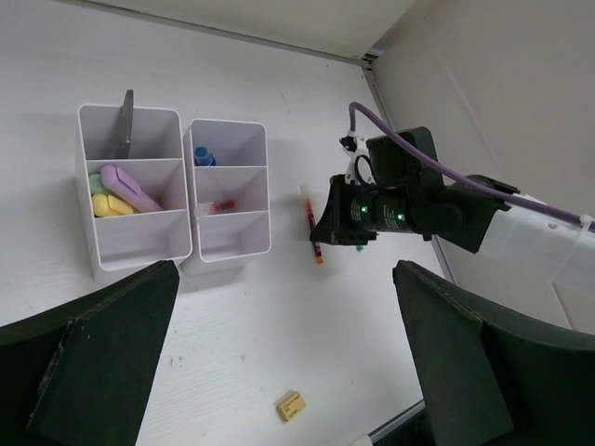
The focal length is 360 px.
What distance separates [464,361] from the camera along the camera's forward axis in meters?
0.089

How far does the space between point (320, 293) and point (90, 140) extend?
0.366 metres

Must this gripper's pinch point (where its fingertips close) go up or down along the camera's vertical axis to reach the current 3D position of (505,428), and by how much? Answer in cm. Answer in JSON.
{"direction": "down", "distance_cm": 2.5}

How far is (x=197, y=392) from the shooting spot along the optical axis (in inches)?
16.56

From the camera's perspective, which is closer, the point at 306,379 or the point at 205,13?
the point at 306,379

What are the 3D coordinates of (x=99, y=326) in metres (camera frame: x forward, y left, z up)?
(0.093, 0.052, -0.025)

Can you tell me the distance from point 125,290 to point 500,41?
2.686ft

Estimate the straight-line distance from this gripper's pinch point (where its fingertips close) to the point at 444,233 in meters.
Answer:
0.276

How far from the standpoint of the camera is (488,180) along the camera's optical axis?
386 millimetres

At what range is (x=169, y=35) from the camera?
58.5cm

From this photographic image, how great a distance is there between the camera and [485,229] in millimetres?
347

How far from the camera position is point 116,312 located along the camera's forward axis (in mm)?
101

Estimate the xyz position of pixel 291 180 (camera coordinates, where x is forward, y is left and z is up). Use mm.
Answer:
(612, 15, 80)

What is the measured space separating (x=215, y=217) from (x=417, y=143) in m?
0.240

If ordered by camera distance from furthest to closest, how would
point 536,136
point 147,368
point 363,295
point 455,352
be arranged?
point 536,136 > point 363,295 > point 147,368 > point 455,352

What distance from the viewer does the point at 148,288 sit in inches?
4.82

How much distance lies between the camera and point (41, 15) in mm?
482

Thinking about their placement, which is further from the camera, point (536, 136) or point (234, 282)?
point (536, 136)

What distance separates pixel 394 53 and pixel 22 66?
0.755 meters

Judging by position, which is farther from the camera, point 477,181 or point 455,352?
point 477,181

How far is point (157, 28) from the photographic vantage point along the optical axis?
577 millimetres

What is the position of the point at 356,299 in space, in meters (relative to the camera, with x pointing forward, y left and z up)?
(0.598, -0.093, -0.117)

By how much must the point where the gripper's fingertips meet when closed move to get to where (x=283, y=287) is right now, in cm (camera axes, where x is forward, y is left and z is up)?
(38.2, 1.9, -7.0)

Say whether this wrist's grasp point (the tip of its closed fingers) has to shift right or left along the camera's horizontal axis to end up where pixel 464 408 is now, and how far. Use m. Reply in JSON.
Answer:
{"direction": "right", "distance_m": 0.046}

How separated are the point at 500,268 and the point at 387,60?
0.559 metres

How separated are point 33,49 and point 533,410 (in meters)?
0.608

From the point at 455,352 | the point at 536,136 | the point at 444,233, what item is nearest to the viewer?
the point at 455,352
